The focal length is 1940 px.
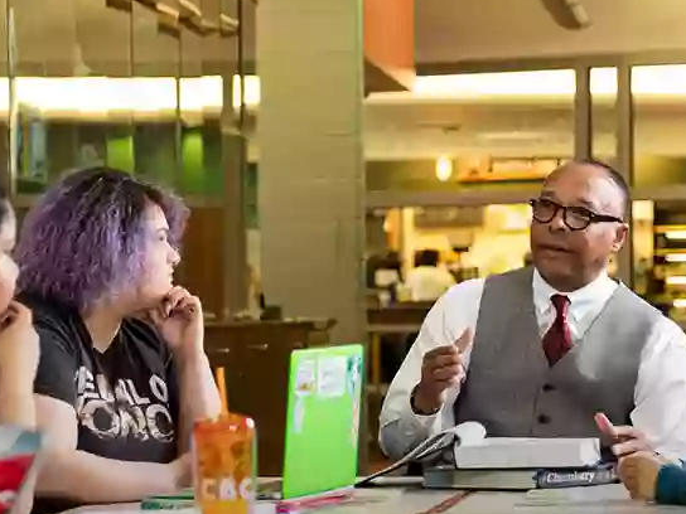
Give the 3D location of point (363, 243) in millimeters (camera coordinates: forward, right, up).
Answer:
(9524, 101, 65)

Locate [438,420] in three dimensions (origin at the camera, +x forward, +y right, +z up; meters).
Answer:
(3.98, 0.20, -0.34)

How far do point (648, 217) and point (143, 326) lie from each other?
29.8 feet

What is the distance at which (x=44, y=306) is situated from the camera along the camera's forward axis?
11.6ft

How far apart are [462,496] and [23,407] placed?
721mm

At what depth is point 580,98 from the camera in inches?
499

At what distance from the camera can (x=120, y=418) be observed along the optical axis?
140 inches

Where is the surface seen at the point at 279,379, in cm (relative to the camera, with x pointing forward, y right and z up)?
(757, -25, -48)

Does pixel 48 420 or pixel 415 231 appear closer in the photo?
pixel 48 420

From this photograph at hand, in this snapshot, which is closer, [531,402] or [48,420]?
[48,420]

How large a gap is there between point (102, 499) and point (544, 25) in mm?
9697

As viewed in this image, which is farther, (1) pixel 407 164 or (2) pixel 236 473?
(1) pixel 407 164

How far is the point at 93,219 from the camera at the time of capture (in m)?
3.59

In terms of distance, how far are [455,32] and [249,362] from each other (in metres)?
5.44

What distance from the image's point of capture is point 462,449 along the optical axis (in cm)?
328

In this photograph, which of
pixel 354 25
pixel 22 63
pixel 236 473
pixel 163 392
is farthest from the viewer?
pixel 354 25

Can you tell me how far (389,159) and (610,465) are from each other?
9971mm

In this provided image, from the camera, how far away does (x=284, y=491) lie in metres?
2.90

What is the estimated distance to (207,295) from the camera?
309 inches

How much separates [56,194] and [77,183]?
0.05m

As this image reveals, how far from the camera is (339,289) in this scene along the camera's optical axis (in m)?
9.41

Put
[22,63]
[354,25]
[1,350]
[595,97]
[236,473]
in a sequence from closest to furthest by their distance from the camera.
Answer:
[236,473], [1,350], [22,63], [354,25], [595,97]

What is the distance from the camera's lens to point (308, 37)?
31.0 ft
